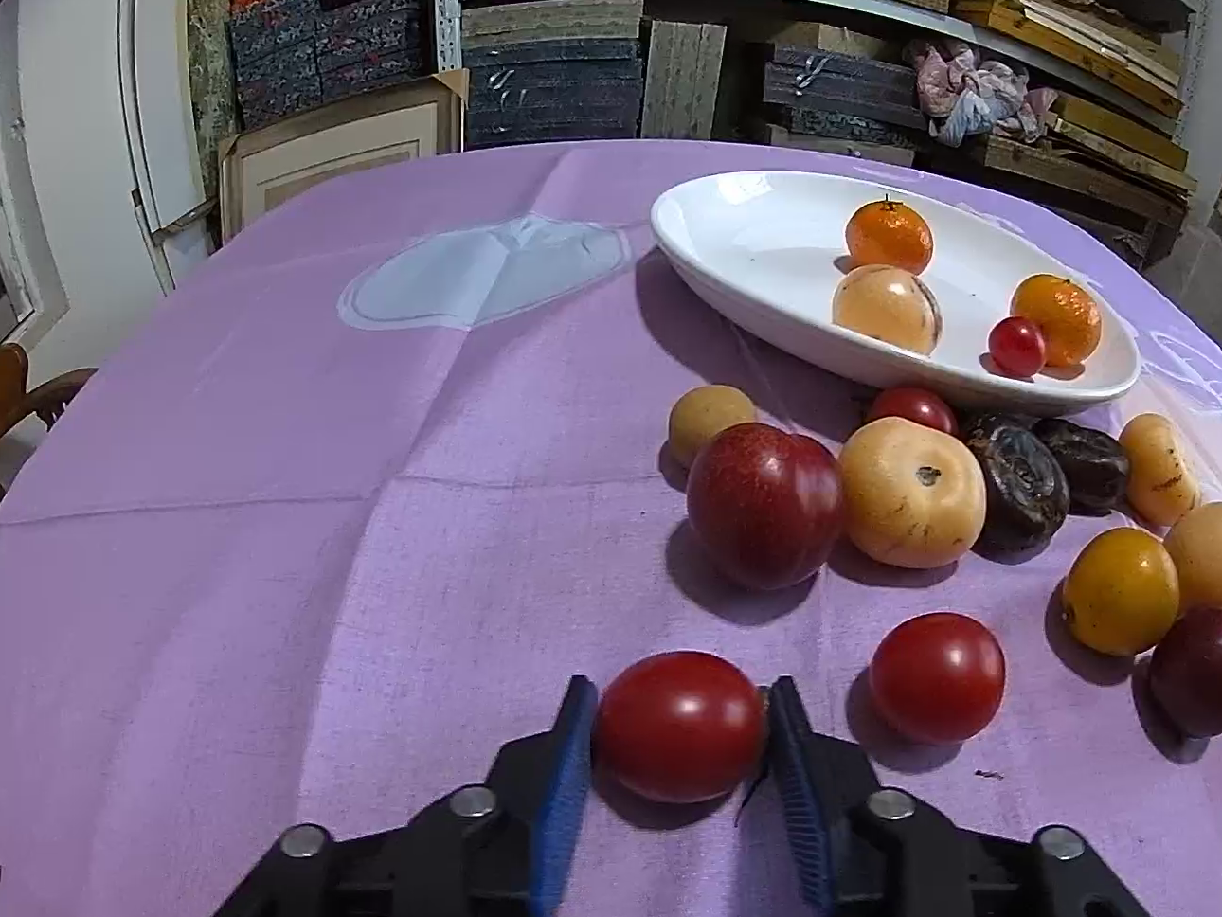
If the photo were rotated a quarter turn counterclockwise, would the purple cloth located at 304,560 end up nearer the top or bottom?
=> Bottom.
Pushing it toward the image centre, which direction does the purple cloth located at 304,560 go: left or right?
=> Right.
